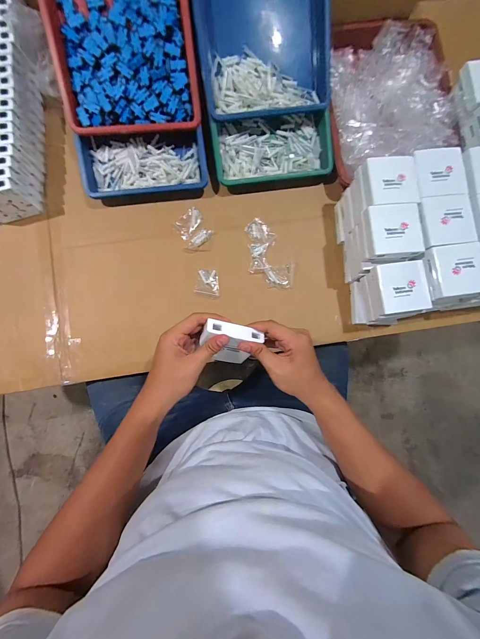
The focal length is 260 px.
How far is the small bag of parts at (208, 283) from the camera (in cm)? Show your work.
Endpoints: (207, 269), (207, 296)
Actual span ≈ 5.3 cm
Span in the image = 296 - 269 = 27 px
Distance from the camera = focal length · actual span / span in the image = 260 · 5.3 / 27 = 51.0 cm
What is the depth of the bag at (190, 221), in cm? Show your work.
Endpoints: (179, 233), (200, 212)
Actual span ≈ 6.1 cm
Span in the image = √((200 - 179)² + (233 - 212)²) = 30 px
Distance from the camera = focal length · actual span / span in the image = 260 · 6.1 / 30 = 52.9 cm
